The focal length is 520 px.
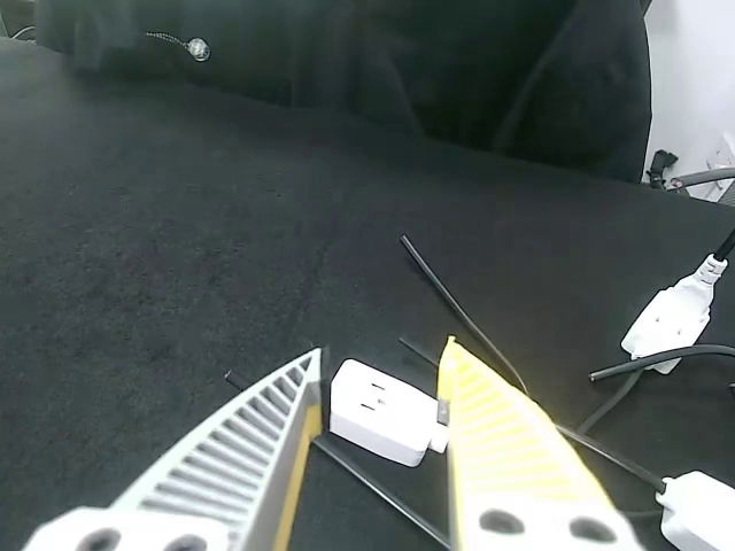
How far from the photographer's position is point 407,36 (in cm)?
40.8

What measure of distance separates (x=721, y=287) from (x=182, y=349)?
34.1cm

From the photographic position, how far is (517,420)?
99 millimetres

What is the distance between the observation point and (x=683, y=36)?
4.110ft

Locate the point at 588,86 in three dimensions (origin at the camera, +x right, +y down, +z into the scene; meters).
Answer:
(0.190, -0.149, 0.429)

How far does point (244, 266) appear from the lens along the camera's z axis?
0.996 ft

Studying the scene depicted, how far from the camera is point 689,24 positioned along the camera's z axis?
1237 millimetres

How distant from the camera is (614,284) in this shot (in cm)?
33.5

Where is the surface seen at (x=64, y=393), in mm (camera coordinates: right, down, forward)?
(-130, 55, 235)

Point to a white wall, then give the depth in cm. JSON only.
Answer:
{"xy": [689, 69], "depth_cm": 128.5}

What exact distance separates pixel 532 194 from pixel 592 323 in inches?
4.94

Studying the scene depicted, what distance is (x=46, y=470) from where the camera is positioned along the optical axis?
0.691 ft

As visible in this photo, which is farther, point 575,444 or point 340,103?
point 340,103

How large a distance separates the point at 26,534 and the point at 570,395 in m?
0.246

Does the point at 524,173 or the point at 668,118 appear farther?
the point at 668,118

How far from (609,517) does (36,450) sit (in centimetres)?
22.2

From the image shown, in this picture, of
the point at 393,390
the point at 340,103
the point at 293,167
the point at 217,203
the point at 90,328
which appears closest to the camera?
the point at 393,390

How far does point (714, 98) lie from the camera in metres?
1.291
